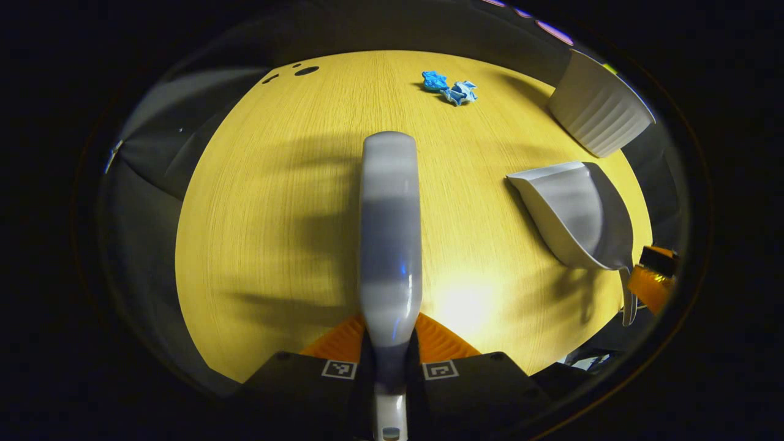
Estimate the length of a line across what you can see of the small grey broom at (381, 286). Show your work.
Physical size ≈ 3.3 cm
Edges: (359, 286), (421, 286)
Size in pixels = 421 − 359 = 62 px
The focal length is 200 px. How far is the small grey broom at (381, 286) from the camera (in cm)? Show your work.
Depth = focal length × physical size / size in pixels = 200 × 3.3 / 62 = 10.6 cm
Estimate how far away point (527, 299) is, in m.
0.136
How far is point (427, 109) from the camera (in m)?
0.206
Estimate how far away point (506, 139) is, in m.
0.195
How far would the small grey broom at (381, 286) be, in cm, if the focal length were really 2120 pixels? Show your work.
Depth = focal length × physical size / size in pixels = 2120 × 3.3 / 62 = 112.8 cm
